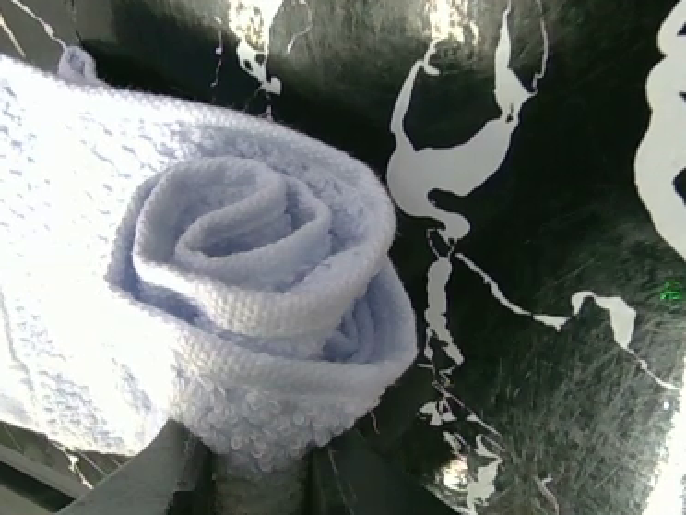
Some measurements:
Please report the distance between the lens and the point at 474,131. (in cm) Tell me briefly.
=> Maybe 11.7 cm.
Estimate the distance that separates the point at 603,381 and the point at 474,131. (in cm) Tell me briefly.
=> 5.2 cm
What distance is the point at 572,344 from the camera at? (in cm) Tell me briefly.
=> Depth: 13.2 cm.
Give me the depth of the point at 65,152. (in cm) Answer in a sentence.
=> It's 13.7 cm away.
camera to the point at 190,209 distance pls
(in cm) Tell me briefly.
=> 11.5 cm from the camera.
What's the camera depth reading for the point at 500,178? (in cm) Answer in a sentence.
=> It's about 12.0 cm away.
